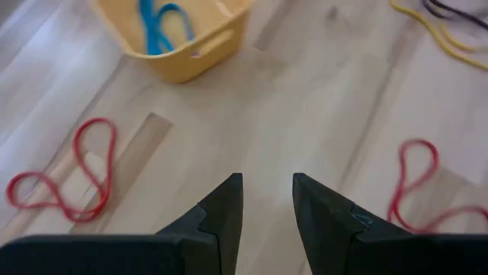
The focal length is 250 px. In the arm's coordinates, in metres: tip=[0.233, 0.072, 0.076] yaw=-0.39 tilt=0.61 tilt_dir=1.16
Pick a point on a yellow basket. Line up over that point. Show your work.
Yellow basket: at (217, 16)
Spot straight below the gripper: (258, 192)
Offset right in the picture ≈ -0.034 m
Offset up in the picture ≈ 0.154 m
Picture right, in the arm's axes = (cos(yaw), sin(yaw)) = (cos(-0.39), sin(-0.39)) = (0.925, -0.380)
Picture up, in the arm's axes = (-sin(yaw), cos(yaw)) = (0.380, 0.925)
Move = offset right × picture right + offset up × picture up = -0.034 × (0.925, -0.380) + 0.154 × (0.380, 0.925) = (0.027, 0.155) m
Goal = tip + move = (0.233, 0.072) + (0.027, 0.155) = (0.260, 0.227) m
Distance to move = √(0.027² + 0.155²) = 0.157 m
Lined up before the move (within 0.02 m)? 0.157 ≥ 0.02, so no
